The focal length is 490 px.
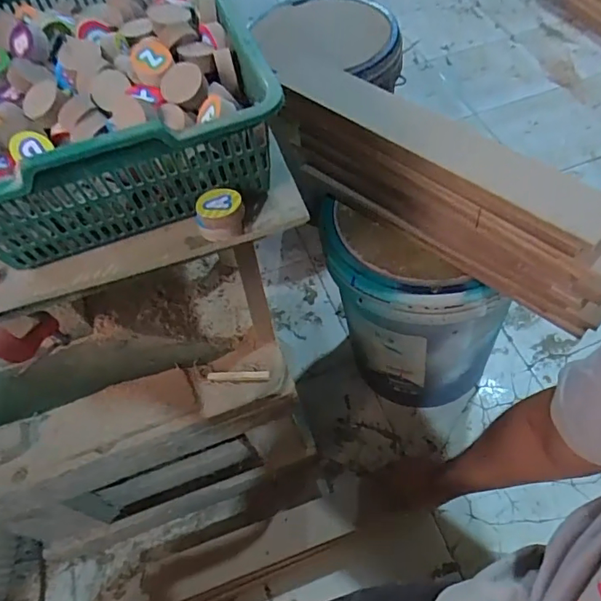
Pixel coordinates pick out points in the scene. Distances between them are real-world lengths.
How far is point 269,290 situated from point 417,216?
0.56 m

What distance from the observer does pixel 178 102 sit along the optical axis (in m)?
0.36

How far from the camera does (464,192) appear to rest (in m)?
0.52

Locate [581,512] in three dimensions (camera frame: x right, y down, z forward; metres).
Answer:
(0.222, 0.167, 0.345)

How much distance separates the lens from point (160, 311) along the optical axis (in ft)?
1.97

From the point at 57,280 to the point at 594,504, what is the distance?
436mm

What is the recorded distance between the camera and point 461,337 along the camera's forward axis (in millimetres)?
694

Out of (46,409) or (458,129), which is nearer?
(46,409)

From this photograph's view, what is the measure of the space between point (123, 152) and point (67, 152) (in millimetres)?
30

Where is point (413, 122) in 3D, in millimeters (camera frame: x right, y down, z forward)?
(301, -450, 1297)

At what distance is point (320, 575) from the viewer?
0.76 m

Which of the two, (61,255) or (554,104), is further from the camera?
(554,104)

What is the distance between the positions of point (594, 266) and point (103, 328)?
0.50 meters

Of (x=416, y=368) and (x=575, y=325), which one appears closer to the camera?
(x=575, y=325)

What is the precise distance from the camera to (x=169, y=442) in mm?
612

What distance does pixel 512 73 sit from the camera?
1505 mm

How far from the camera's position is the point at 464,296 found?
1.955 ft

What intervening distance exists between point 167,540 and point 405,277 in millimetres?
617

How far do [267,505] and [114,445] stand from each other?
1.174ft

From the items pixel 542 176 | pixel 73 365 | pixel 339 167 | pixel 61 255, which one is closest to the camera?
pixel 61 255

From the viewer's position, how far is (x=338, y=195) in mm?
716

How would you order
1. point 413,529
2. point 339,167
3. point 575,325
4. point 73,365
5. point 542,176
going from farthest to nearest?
point 542,176 → point 413,529 → point 339,167 → point 73,365 → point 575,325

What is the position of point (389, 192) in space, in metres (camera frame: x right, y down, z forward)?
(0.116, -0.132, 0.628)
